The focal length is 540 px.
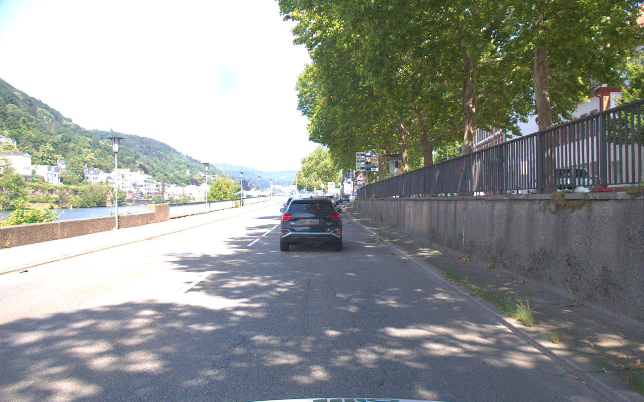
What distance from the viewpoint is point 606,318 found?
6.35 metres

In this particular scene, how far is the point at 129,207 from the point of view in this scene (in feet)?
100

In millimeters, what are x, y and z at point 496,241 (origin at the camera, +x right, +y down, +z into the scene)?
(3395, 841, 10885)

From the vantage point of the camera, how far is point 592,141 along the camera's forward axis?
24.3 feet

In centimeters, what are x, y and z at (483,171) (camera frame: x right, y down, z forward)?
(353, -58, 1224)

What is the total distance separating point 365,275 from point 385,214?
1816cm

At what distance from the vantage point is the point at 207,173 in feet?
153

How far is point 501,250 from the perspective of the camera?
34.6 ft

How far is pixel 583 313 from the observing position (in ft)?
21.8

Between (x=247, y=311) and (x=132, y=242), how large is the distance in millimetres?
13452

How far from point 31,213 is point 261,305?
52.9ft

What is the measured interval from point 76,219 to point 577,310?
20653 millimetres

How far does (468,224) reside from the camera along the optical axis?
1293 cm

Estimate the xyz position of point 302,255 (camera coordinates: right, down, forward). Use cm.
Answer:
(-64, 145, 1421)

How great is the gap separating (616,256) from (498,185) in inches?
191

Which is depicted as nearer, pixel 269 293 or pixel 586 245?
pixel 586 245

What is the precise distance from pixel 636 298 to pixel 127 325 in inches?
232

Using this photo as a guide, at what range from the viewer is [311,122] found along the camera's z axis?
46378 mm

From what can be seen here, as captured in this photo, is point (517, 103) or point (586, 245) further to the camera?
point (517, 103)

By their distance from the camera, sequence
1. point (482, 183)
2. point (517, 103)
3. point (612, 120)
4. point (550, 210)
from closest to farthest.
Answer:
point (612, 120)
point (550, 210)
point (482, 183)
point (517, 103)

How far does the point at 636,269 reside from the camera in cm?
608

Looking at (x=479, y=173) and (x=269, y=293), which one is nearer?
(x=269, y=293)

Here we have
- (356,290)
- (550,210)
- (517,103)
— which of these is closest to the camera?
(550,210)
